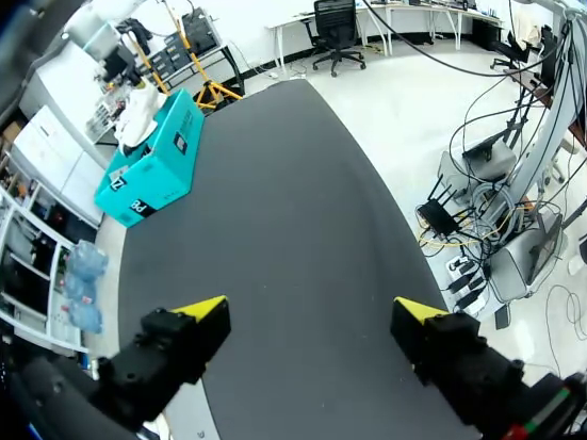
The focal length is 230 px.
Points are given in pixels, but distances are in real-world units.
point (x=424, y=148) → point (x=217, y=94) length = 239.9cm
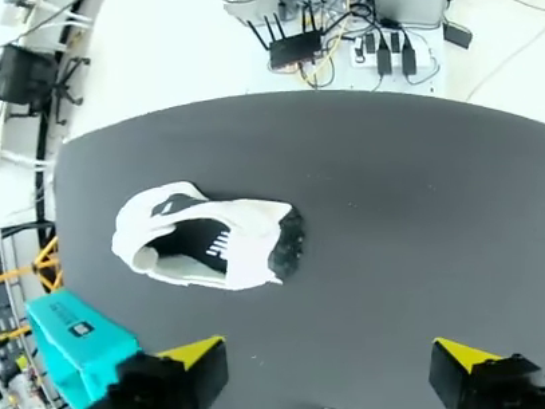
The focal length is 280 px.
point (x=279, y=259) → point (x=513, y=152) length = 27.4cm
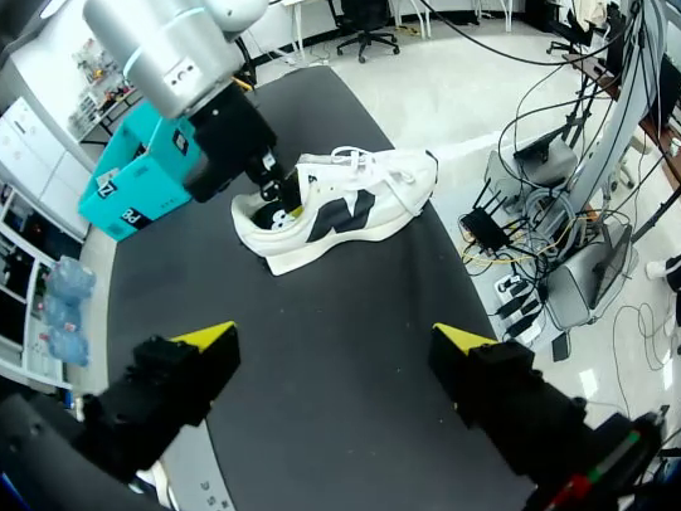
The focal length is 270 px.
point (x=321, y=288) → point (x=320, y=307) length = 2.6cm
